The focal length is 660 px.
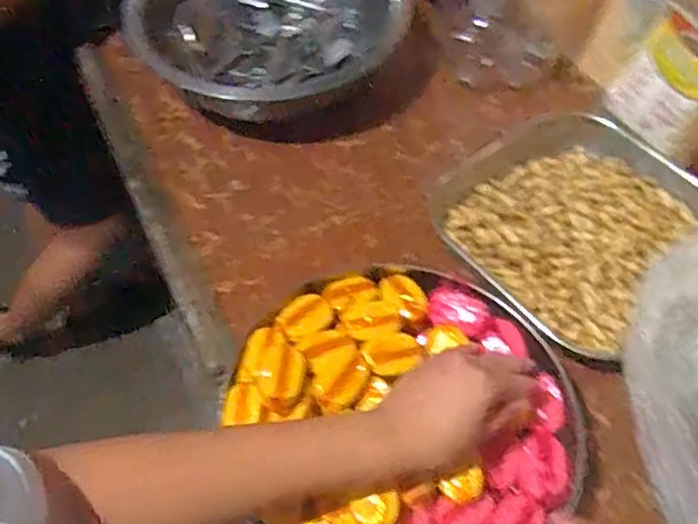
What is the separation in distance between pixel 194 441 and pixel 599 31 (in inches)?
28.02

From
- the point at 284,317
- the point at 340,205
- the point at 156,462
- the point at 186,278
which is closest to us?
the point at 156,462

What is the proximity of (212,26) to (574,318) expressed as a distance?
0.66 metres

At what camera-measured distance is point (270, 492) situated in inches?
18.36

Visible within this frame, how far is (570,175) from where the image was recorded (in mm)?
796

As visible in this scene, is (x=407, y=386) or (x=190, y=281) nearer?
(x=407, y=386)

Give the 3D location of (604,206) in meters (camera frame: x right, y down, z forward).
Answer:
(0.286, -0.064, 0.777)

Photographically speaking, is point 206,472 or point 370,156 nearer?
point 206,472

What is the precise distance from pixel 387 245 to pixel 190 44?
420 millimetres

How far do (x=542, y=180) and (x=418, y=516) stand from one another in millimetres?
423

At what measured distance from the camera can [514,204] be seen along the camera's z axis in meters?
0.77

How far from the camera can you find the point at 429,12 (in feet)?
3.01

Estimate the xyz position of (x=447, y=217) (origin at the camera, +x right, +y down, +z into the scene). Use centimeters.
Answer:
(10.8, -5.0, 75.1)

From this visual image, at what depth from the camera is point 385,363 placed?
1.971 ft

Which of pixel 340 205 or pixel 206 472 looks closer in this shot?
pixel 206 472

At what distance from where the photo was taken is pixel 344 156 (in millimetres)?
845

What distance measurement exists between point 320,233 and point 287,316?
0.18m

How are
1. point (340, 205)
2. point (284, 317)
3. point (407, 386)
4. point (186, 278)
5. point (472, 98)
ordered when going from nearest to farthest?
1. point (407, 386)
2. point (284, 317)
3. point (186, 278)
4. point (340, 205)
5. point (472, 98)

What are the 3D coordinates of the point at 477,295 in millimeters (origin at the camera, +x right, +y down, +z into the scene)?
(123, 32, 658)

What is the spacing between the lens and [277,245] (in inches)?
30.69

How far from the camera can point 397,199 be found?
32.06 inches

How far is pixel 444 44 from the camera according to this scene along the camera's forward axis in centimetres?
92.6

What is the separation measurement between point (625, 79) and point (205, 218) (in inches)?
20.17
